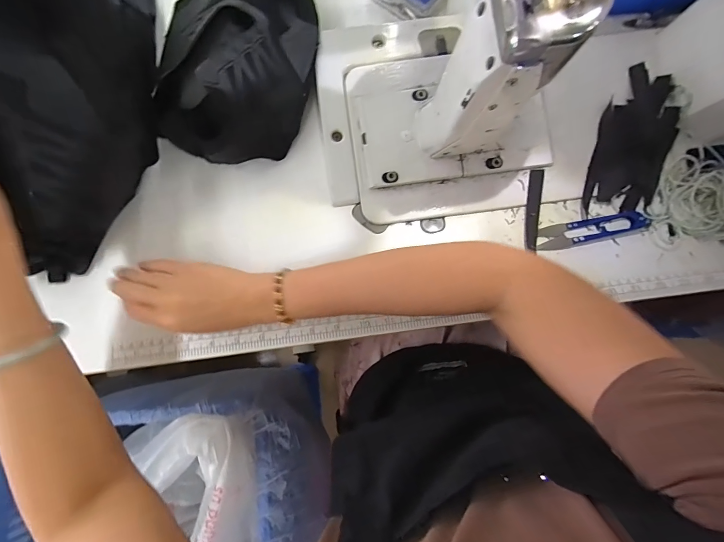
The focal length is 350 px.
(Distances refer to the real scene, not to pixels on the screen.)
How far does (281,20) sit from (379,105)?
0.143 meters

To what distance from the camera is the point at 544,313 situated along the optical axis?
25.3 cm

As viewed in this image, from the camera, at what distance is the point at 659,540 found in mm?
165

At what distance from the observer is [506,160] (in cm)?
37.7

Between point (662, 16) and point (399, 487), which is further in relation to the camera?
point (662, 16)

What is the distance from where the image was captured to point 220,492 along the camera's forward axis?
441mm

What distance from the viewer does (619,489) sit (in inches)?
7.61

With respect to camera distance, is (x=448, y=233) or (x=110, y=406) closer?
(x=448, y=233)

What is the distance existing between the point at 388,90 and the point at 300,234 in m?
0.185

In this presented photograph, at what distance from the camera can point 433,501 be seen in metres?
0.232

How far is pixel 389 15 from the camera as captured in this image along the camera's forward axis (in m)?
0.427

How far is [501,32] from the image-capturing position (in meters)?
0.224

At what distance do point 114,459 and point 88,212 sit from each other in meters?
0.234

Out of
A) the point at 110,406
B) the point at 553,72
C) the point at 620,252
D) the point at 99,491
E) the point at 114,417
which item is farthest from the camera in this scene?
the point at 110,406

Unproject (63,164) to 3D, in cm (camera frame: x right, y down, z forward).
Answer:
(-26.7, -9.6, 31.7)

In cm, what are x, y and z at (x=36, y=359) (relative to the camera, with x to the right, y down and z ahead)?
(-25.1, 6.8, 27.2)

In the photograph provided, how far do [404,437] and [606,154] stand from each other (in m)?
0.417

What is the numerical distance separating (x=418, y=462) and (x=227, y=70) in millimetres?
508

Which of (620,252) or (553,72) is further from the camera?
(620,252)

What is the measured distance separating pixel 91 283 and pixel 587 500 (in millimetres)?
464

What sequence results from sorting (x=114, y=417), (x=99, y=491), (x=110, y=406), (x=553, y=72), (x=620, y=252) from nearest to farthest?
(x=553, y=72)
(x=99, y=491)
(x=620, y=252)
(x=114, y=417)
(x=110, y=406)

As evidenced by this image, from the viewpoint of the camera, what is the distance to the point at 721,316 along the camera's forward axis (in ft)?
2.311

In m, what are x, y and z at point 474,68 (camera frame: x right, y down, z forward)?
(0.080, -0.145, 0.254)
